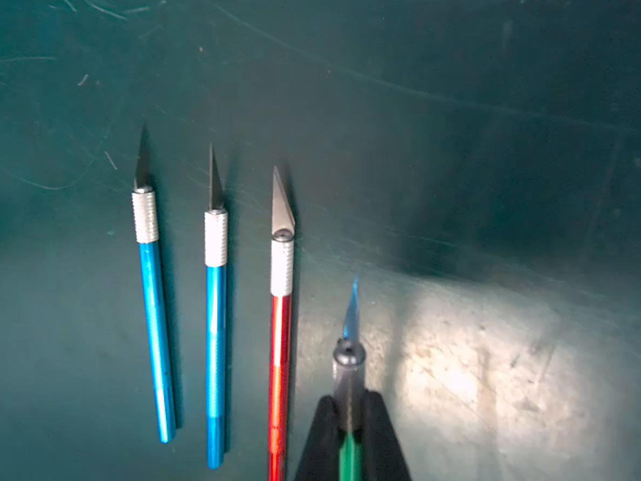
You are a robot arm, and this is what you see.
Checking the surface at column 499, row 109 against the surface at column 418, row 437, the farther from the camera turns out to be the surface at column 418, row 437.
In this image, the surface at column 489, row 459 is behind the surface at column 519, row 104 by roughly 0.033 meters.
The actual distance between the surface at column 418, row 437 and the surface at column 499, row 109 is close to 0.110 meters.
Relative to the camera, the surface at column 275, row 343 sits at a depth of 0.144 meters.
